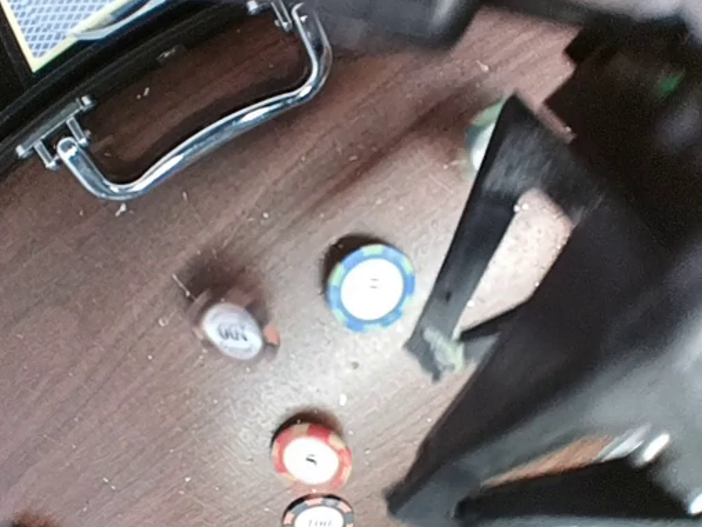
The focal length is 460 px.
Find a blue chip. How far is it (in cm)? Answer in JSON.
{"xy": [370, 291], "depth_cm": 20.1}
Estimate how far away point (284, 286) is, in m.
0.193
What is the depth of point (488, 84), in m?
0.181
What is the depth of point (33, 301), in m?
0.166
